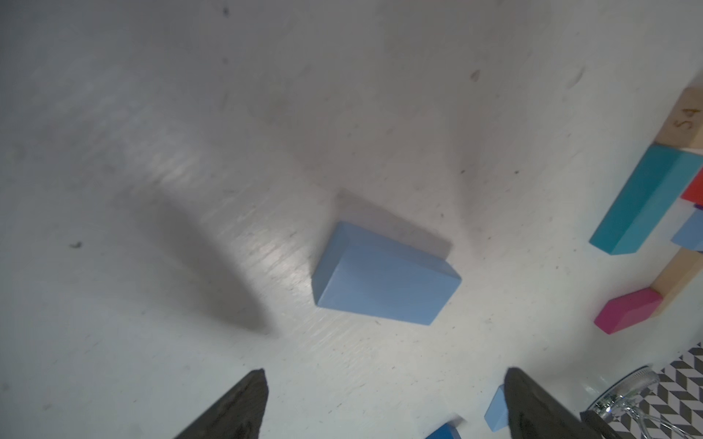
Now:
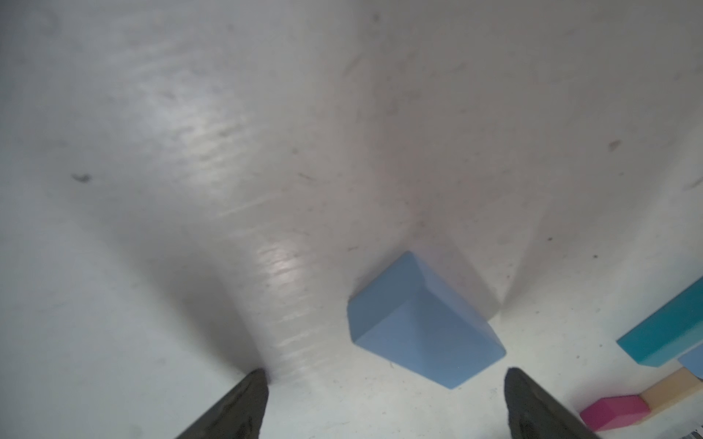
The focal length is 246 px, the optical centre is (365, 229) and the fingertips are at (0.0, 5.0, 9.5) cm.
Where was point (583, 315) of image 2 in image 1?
[537, 227]
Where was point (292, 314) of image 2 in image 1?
[272, 301]
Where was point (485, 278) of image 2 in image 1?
[421, 223]
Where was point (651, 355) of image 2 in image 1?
[618, 243]
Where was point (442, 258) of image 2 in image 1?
[372, 218]
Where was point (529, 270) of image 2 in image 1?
[460, 204]
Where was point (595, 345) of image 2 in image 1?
[569, 252]
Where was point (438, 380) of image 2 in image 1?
[408, 317]
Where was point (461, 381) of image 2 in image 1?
[433, 315]
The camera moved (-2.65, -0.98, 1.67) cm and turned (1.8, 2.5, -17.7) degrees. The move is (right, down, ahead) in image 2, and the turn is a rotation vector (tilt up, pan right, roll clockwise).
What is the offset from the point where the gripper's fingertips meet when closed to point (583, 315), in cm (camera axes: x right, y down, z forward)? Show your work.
Same point in image 1: (537, 227)
Lens distortion: small
Corrected for the turn = (537, 227) rotated by (-1.8, -2.5, 17.7) degrees = (514, 284)
Disparity in x = 514 − 583 = -69 px
Pixels from centre = 514 − 365 = 149 px
Depth = (focal length × move right − pixels from centre × move ahead) / disparity = (246 × (-2.65) − 149 × 1.67) / (-69) = (-651.9 − 248.83) / (-69) = -900.73 / (-69) = 13.1 cm
Right of the camera ≈ 11.6 cm
Down from the camera ≈ 4.3 cm
From the fingertips = (right, down, depth) − fingertips = (11.6, 4.3, 13.1) − (0.0, 5.0, 9.5) = (11.6, -0.7, 3.6) cm
Would the fingertips close on that exact spot? no
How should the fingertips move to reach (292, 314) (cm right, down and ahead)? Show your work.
Same point in image 1: (272, 301)
Lens distortion: small
Corrected for the turn = (272, 301) rotated by (-1.8, -2.5, 17.7) degrees = (240, 276)
Disparity in x = 240 − 292 = -52 px
Pixels from centre = 240 − 365 = -125 px
Depth = (focal length × move right − pixels from centre × move ahead) / disparity = (246 × (-2.65) − (-125) × 1.67) / (-52) = (-651.9 − (-208.75)) / (-52) = -443.15 / (-52) = 8.5 cm
Right of the camera ≈ -2.6 cm
Down from the camera ≈ 2.8 cm
From the fingertips = (right, down, depth) − fingertips = (-2.6, 2.8, 8.5) − (0.0, 5.0, 9.5) = (-2.6, -2.2, -1.0) cm
Would the fingertips close on that exact spot? no
